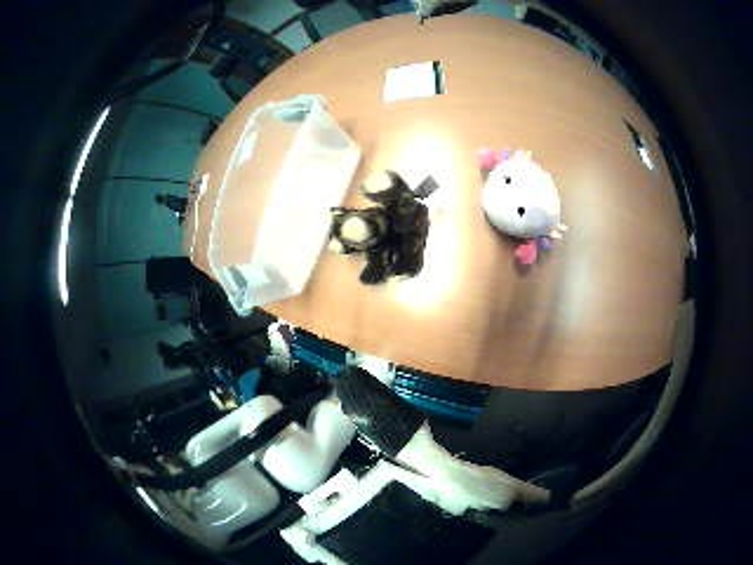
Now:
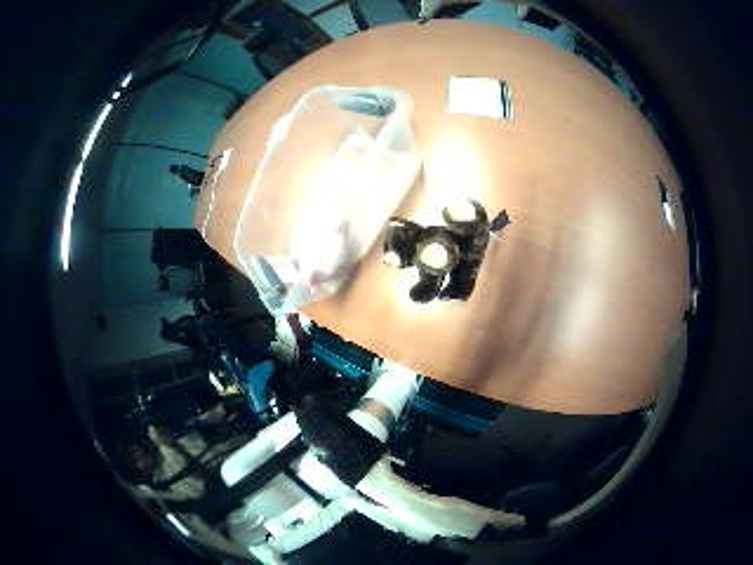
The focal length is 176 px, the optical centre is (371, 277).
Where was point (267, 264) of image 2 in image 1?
[236, 271]
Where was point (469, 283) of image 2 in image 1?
[414, 257]
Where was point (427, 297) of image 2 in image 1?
[374, 279]
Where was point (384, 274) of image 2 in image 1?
[340, 265]
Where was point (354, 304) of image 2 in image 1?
[319, 300]
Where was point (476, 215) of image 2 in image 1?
[392, 183]
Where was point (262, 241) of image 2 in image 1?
[231, 251]
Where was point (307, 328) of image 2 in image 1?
[294, 336]
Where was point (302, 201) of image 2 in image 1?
[265, 210]
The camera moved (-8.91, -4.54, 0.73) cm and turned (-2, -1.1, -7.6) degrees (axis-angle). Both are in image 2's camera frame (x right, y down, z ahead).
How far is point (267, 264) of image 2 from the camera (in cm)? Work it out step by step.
Match in image 1: (236, 271)
Lens distortion: too large to triangulate
Depth ≈ 40.6 cm
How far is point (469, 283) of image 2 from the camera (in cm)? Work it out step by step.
Match in image 1: (414, 257)
Lens distortion: too large to triangulate
Depth ≈ 28.6 cm
